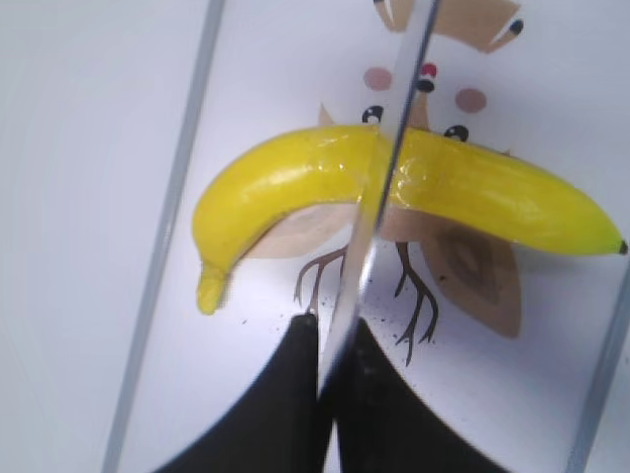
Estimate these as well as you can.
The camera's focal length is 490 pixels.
The surface at (408, 139) is how far from the camera (cm)?
Answer: 20.1 centimeters
What's the camera's distance to the surface at (336, 222) (cm)?
Answer: 23.7 centimeters
Distance of the surface at (507, 122) from the lens (cm)?
Answer: 22.6 centimeters
am i right that the surface at (598, 178) is further from camera than the surface at (124, 250)
Answer yes or no.
Answer: no
Camera distance of the surface at (120, 30) (cm)?
Answer: 25.0 centimeters
